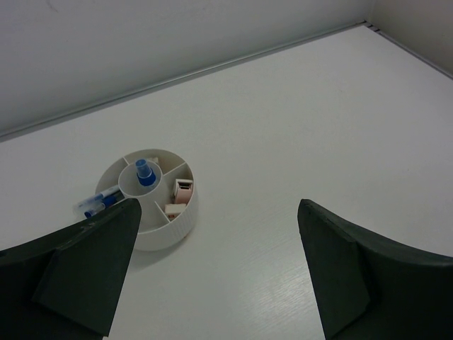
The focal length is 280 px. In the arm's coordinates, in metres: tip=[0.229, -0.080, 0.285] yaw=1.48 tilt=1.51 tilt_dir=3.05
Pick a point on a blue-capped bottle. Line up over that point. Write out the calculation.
Blue-capped bottle: at (146, 177)
Spot straight below the gripper: (228, 307)
Error right in the image ≈ -0.106 m
Error up in the image ≈ 0.135 m
Image right, in the arm's axes = (cos(yaw), sin(yaw)) = (cos(1.48), sin(1.48)) = (0.091, 0.996)
Image up, in the arm's axes = (-sin(yaw), cos(yaw)) = (-0.996, 0.091)
Move = error right × image right + error up × image up = -0.106 × (0.091, 0.996) + 0.135 × (-0.996, 0.091) = (-0.144, -0.093) m
Target = tip + move = (0.229, -0.080) + (-0.144, -0.093) = (0.085, -0.173) m
Distance to move = √((-0.144)² + (-0.093)²) = 0.171 m
Lined up before the move (within 0.02 m)? 0.171 ≥ 0.02, so no
